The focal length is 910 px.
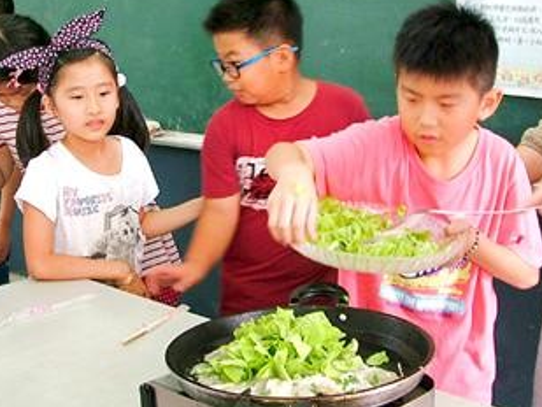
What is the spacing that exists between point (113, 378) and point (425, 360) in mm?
410

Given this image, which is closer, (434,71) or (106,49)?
(434,71)

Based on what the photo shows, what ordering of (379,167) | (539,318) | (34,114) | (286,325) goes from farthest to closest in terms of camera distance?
(539,318) → (34,114) → (379,167) → (286,325)

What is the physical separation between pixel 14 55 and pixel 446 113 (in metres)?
0.68

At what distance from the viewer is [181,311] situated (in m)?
1.32

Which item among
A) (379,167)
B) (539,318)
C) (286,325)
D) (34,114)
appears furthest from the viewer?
(539,318)

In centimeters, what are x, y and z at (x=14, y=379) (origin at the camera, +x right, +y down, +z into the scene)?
(-31, 21, 111)

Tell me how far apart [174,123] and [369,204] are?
1.46 feet

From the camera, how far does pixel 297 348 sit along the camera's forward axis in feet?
2.97

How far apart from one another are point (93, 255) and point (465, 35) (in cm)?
71

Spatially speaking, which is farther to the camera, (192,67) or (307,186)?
(192,67)

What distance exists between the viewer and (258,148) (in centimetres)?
141

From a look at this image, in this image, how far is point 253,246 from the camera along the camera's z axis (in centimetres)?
144

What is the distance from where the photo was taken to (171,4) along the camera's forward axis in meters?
1.41

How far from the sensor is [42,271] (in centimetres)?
144

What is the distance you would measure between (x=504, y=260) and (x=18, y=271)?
84 cm

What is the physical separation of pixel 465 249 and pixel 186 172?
590mm

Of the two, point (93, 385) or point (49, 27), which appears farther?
point (49, 27)

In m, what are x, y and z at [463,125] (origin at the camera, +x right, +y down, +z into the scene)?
(0.24, -0.10, 1.12)

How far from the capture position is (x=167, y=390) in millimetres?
903

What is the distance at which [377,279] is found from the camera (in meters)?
1.25

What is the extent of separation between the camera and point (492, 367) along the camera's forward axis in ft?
4.12

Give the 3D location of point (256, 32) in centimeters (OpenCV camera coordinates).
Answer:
(-2, -25, 131)
